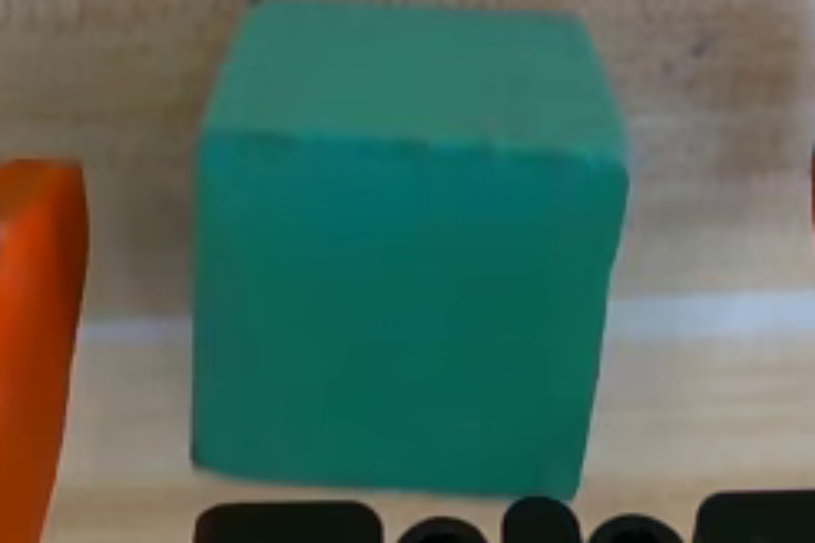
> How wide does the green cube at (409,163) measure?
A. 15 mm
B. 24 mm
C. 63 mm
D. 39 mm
D. 39 mm
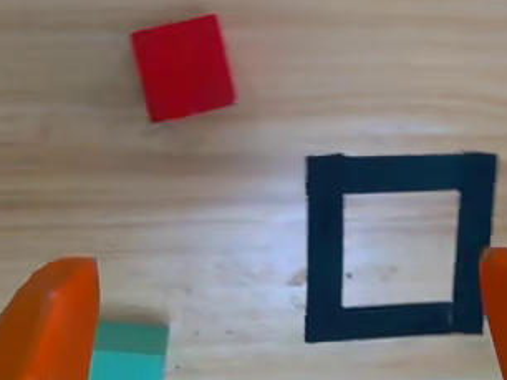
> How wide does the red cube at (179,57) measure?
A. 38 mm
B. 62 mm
A. 38 mm
